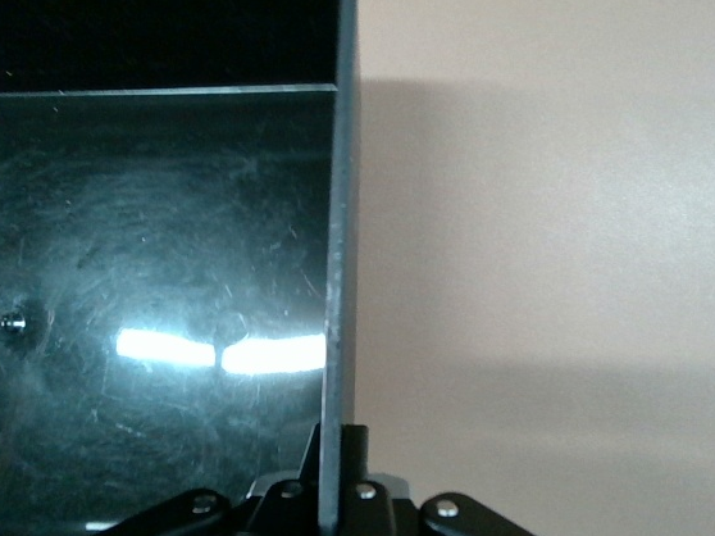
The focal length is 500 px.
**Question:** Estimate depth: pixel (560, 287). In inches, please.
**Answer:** about 9.2 inches

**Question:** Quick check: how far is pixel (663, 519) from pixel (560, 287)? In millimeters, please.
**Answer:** about 122 millimeters

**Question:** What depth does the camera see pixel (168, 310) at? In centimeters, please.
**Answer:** about 22.4 centimeters

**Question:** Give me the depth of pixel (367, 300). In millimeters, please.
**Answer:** about 237 millimeters

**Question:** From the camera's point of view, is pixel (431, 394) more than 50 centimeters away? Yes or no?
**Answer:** no

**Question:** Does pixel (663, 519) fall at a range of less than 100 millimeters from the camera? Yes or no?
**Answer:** no

